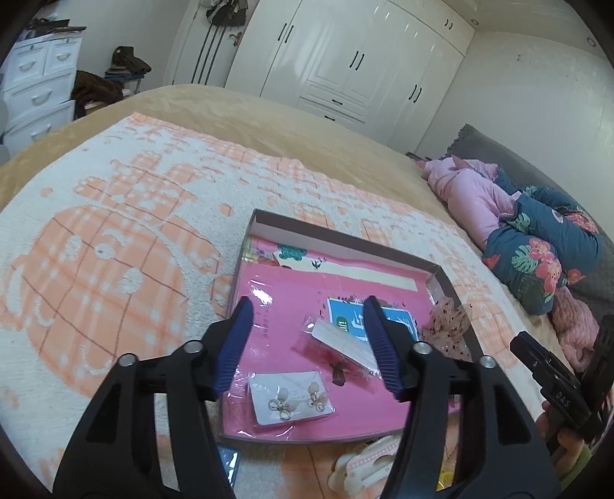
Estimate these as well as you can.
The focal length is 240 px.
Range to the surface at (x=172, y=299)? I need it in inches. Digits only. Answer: 6.9
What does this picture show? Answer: It shows a black two-fingered gripper over a shallow pink-lined box of small accessories on a bed in a bedroom.
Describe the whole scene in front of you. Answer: I'm looking at a bed covered with a white and orange patterned cloth, with a shallow pink-lined box on it holding small items such as a card of earrings and a spotted bow. Two black gripper fingers reach in from the bottom, and a hand holding a dark device is at the right edge. Behind the bed are white cabinets, a white chest of drawers and a pile of colourful bedding.
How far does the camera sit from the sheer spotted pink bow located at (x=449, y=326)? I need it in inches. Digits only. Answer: 9.9
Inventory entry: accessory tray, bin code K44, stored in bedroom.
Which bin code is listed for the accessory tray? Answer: The bin code listed is K44.
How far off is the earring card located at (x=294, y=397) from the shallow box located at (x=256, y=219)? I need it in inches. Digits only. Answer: 7.6
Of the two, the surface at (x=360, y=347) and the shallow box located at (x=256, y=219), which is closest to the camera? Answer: surface at (x=360, y=347)
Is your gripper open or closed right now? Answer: My gripper is open.
